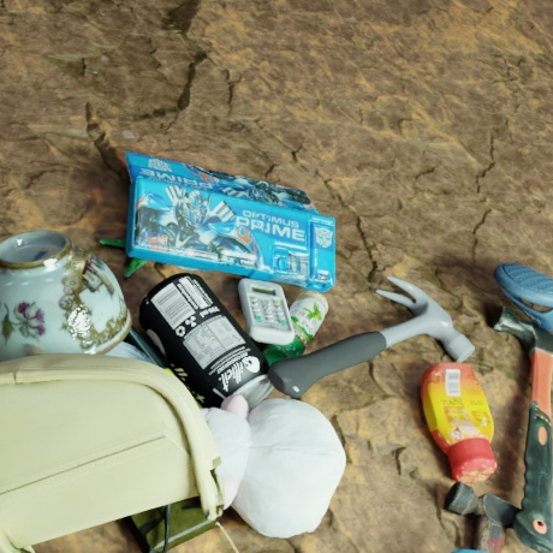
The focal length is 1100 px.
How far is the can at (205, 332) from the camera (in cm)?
112.6
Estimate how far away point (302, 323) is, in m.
1.187
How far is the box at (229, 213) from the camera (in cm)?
126.5
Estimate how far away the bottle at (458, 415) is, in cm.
120.1
